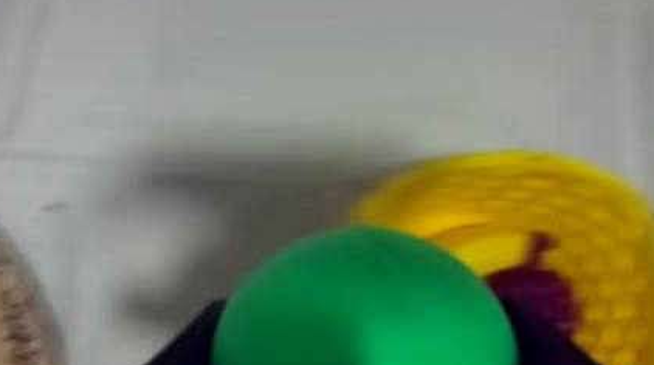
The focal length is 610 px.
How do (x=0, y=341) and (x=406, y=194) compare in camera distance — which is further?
(x=0, y=341)

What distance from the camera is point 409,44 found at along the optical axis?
1.304ft

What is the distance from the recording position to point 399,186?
0.266 metres

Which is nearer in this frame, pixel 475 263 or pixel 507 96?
pixel 475 263

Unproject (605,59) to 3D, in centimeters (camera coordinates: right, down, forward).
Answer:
(20.9, -9.5, 41.5)

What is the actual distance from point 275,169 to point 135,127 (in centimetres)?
9.3

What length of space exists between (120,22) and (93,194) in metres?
0.116

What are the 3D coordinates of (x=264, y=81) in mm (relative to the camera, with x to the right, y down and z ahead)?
(-40, -65, 381)

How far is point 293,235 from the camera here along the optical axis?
1.197ft

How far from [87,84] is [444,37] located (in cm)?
24.2

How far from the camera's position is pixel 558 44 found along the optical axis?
1.354 ft

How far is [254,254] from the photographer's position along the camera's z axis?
0.360 m

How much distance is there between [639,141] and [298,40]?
260mm

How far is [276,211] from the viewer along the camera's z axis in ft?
1.203

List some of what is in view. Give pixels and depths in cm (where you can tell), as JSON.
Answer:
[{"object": "basket", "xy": [619, 238], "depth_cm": 31.4}, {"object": "pear", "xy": [364, 351]}]

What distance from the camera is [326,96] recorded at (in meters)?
0.384

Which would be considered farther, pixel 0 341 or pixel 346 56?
pixel 346 56

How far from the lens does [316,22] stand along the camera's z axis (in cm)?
39.3
